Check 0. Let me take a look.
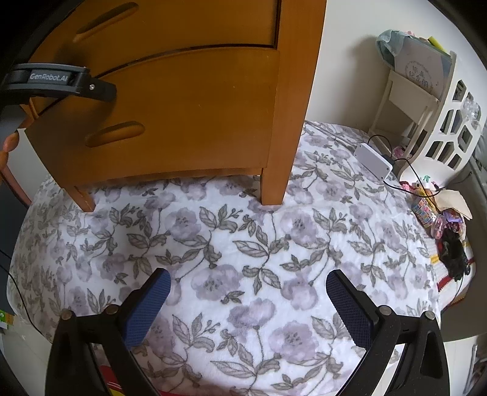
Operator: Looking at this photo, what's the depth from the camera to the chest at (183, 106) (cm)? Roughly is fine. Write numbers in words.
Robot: Seventeen centimetres
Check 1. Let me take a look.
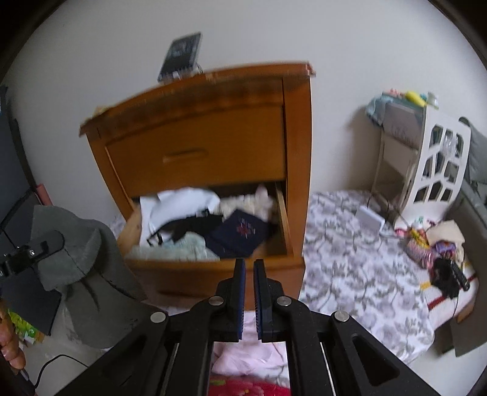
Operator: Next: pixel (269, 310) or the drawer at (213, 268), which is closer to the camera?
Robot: Pixel (269, 310)
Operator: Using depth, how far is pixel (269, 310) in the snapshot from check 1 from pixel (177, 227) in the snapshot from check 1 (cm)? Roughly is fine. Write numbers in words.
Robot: Thirty-one centimetres
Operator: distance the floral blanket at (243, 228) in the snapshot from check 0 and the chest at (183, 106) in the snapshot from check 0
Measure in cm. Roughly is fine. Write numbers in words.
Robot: Twenty-two centimetres
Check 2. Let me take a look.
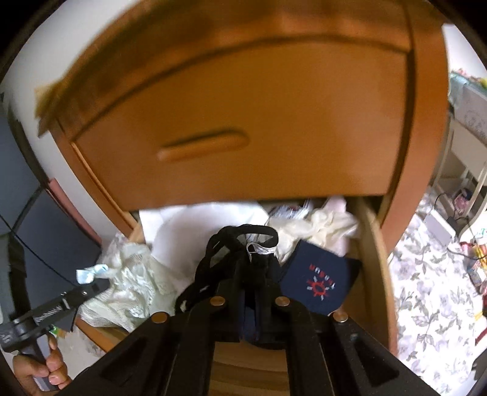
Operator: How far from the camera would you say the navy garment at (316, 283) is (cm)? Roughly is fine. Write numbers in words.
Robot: Eighteen centimetres
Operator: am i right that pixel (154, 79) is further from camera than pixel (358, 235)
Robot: No
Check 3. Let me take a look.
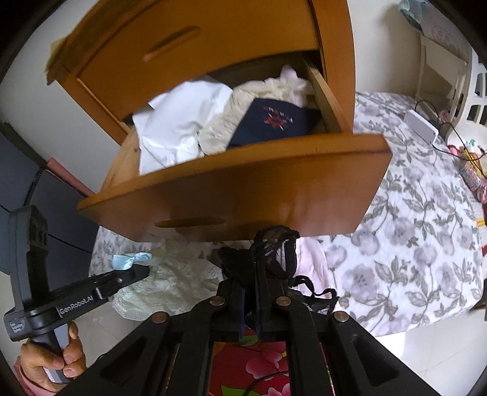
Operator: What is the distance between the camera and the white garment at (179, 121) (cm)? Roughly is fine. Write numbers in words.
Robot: Twenty-five centimetres
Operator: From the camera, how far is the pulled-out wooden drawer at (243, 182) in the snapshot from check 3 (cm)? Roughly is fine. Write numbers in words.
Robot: Thirteen centimetres
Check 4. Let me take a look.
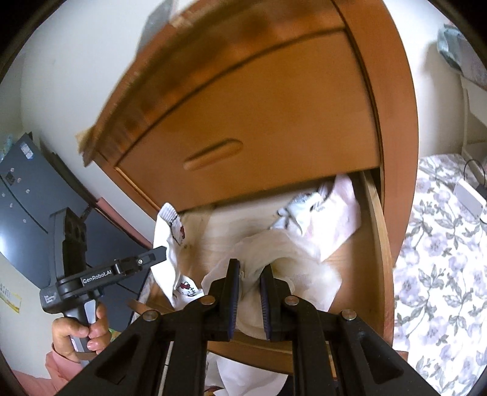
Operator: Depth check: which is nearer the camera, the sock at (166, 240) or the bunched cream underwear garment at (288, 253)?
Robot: The bunched cream underwear garment
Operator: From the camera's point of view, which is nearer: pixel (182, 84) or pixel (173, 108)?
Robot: Pixel (182, 84)
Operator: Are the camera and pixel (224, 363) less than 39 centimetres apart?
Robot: Yes
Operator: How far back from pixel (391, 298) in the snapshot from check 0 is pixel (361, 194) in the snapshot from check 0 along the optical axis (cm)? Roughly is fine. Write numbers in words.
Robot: Thirteen centimetres
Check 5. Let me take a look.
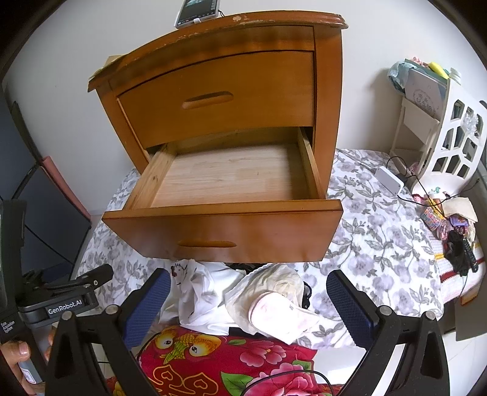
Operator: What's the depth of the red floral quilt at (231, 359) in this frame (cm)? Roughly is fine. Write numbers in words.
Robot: Twenty-one centimetres
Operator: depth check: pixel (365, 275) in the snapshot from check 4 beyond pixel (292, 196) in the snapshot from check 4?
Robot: No
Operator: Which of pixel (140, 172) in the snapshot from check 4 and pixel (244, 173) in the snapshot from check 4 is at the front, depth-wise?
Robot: Pixel (244, 173) in the snapshot from check 4
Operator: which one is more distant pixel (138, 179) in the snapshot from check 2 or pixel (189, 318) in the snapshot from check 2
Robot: Pixel (138, 179) in the snapshot from check 2
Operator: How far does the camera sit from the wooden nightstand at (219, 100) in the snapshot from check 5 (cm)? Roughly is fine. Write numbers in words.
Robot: Twenty-nine centimetres
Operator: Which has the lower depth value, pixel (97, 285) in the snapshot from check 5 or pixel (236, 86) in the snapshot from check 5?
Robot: Pixel (97, 285) in the snapshot from check 5
